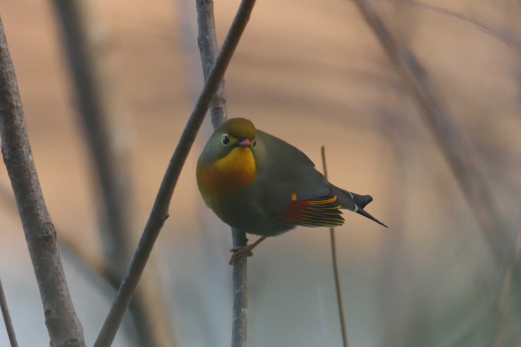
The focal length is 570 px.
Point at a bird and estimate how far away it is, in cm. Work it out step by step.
Position in the image: (267, 184)
Edges: (198, 158), (386, 227)
Span in pixels = sqrt((386 - 198)^2 + (227 - 158)^2) = 200 px
Real span: about 11.5 cm
Depth = focal length * real span / span in pixels = 570 * 11.5 / 200 = 32.8 cm
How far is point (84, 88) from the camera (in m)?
0.396
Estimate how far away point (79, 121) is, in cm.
39.9
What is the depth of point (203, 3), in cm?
33.7
